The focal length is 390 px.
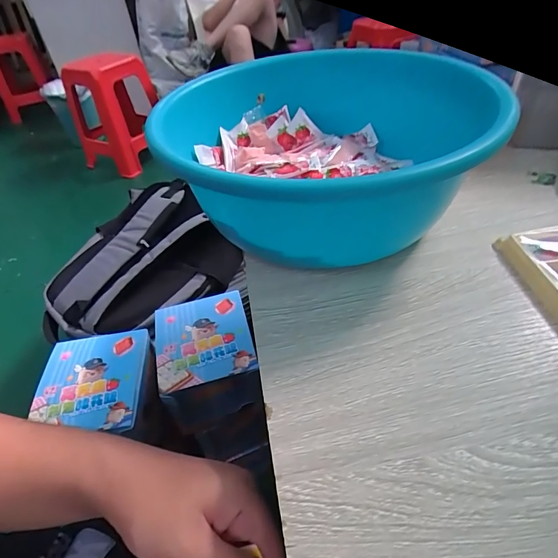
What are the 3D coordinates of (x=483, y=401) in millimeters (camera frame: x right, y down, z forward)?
(119, 71, 227)

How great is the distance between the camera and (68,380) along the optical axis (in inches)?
22.53

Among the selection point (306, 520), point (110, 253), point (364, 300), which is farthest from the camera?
point (110, 253)

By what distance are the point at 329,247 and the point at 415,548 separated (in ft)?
0.587

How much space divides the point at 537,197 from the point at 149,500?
40.7 centimetres

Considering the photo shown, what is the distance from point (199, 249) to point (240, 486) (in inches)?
25.52

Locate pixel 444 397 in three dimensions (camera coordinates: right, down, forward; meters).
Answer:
(0.099, 0.070, 0.232)

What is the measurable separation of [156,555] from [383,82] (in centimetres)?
44.8

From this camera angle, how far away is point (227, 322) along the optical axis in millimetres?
627

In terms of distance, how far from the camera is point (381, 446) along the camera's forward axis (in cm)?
21.4

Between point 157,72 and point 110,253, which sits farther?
point 157,72

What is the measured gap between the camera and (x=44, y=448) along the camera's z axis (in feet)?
0.870

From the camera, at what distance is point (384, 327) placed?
275 mm

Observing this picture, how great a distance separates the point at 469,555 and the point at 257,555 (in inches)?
4.94

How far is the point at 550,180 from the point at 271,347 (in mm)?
328

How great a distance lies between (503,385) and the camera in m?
0.232

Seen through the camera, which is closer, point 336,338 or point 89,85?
point 336,338

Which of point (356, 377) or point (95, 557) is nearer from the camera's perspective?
point (356, 377)

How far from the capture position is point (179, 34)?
68.31 inches

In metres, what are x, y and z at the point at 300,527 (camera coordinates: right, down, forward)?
(0.010, 0.121, 0.189)

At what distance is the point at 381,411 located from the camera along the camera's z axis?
0.229 metres

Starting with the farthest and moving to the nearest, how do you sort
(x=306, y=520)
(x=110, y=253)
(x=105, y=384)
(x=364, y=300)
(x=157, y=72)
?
1. (x=157, y=72)
2. (x=110, y=253)
3. (x=105, y=384)
4. (x=364, y=300)
5. (x=306, y=520)

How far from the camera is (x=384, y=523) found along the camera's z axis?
187mm
